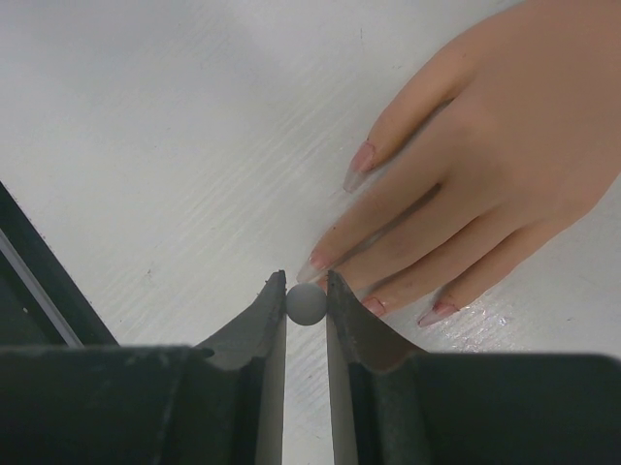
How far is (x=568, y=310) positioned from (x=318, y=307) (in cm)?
11.8

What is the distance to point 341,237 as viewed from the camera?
172 millimetres

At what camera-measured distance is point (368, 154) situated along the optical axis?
170mm

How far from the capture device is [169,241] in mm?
207

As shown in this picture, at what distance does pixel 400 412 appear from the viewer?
1.64 inches

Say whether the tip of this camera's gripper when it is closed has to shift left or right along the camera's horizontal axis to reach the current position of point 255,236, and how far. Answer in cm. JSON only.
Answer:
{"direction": "left", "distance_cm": 2.8}

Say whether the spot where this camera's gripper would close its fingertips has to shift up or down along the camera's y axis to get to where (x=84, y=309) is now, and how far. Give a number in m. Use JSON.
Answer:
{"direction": "down", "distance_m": 0.026}

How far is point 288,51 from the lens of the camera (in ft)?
0.618

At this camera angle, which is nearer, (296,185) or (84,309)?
(296,185)

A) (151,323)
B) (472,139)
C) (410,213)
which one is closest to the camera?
(472,139)

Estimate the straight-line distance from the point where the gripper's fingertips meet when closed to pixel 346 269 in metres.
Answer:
0.030

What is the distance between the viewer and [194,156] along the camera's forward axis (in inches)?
7.95

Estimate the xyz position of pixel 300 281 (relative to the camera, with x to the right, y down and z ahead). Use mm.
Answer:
(-6, 22, 192)

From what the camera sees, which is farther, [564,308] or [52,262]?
[52,262]

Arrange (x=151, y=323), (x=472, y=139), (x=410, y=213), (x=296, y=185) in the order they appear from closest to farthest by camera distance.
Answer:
(x=472, y=139), (x=410, y=213), (x=296, y=185), (x=151, y=323)

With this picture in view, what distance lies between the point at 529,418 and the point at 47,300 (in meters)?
0.277

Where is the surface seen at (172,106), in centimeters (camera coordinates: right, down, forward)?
(-7.5, -7.1, 20.4)

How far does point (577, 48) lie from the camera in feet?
0.417

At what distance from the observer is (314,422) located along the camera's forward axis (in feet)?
0.641

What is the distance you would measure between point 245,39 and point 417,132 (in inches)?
3.98

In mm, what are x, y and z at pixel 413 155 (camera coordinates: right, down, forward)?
(41, -33, 151)

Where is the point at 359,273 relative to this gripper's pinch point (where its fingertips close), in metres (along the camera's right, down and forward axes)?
(0.023, -0.001, 0.022)

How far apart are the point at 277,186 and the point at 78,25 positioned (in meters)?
0.154

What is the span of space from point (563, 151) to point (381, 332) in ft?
0.331

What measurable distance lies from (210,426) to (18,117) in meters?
0.270

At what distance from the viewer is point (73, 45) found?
0.712 ft

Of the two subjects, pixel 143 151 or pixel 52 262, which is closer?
pixel 143 151
